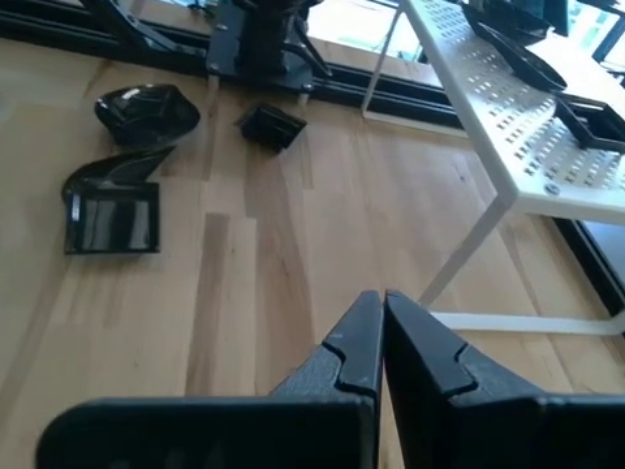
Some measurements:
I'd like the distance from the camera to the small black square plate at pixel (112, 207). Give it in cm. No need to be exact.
Around 32 centimeters.
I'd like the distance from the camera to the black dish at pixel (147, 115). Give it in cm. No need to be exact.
Around 40 centimeters.
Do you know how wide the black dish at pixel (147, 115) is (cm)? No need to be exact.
Around 9 centimeters.
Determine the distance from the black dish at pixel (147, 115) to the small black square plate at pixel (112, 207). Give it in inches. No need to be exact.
Around 5 inches.
